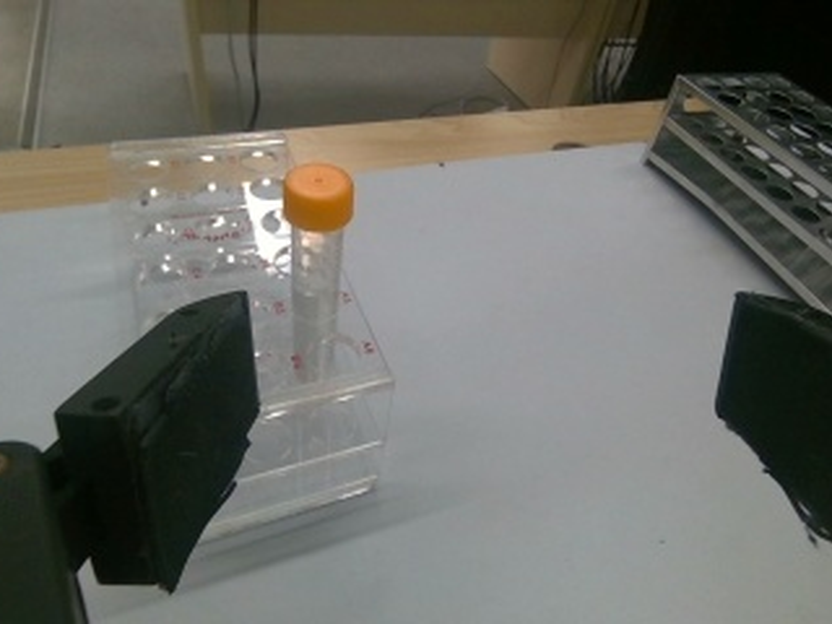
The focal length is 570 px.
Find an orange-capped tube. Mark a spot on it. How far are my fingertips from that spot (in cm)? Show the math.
Where the fingertips would meet: pixel (478, 322), depth ≈ 11.2 cm
Orange-capped tube: pixel (315, 183), depth ≈ 16.4 cm
Ahead = object depth - fingertip depth = 16.4 - 11.2 = 5.2 cm
Right of the fingertips ≈ -4.3 cm
Down from the fingertips ≈ -3.9 cm
Straight-line distance = sqrt(ahead^2 + right^2 + down^2) = sqrt(5.2^2 + (-4.3)^2 + (-3.9)^2) = 7.8 cm
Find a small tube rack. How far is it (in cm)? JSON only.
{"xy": [755, 172], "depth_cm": 38.8}
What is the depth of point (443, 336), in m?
0.294
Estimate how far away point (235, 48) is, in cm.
166.5
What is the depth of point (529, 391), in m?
0.278
